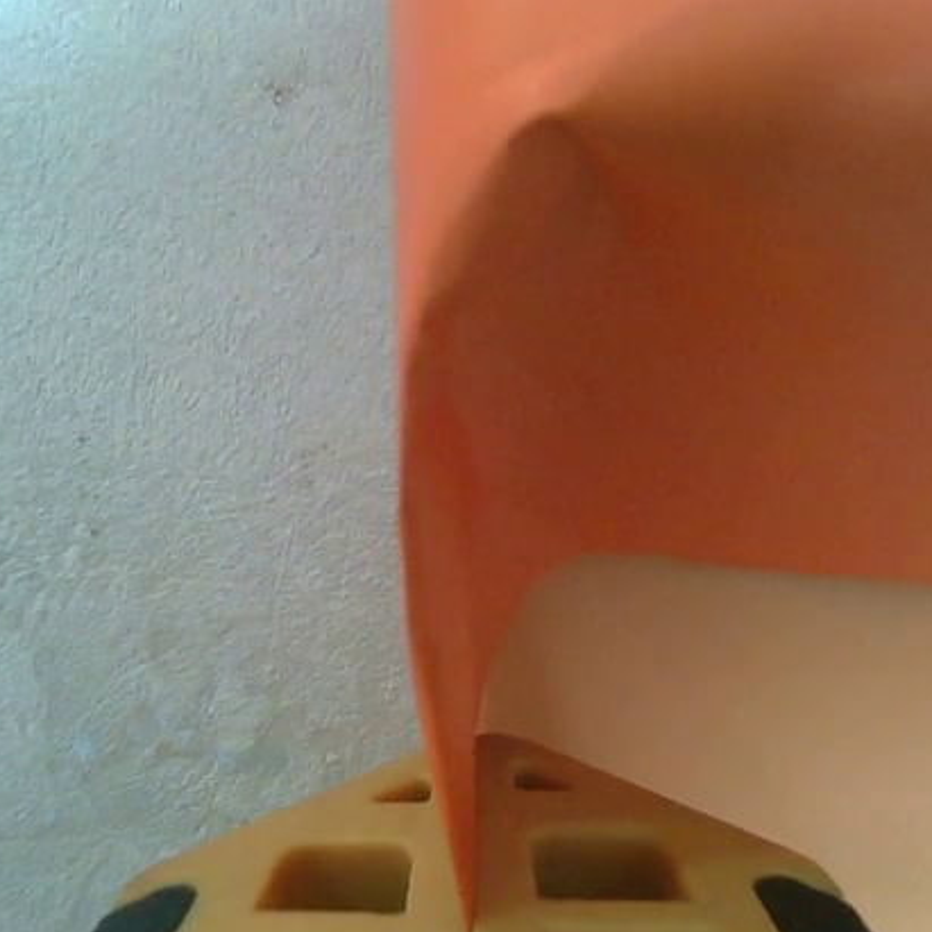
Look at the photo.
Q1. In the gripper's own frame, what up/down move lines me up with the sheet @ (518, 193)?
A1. Up by 5.4 centimetres

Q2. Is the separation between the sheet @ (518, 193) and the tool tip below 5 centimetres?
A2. No

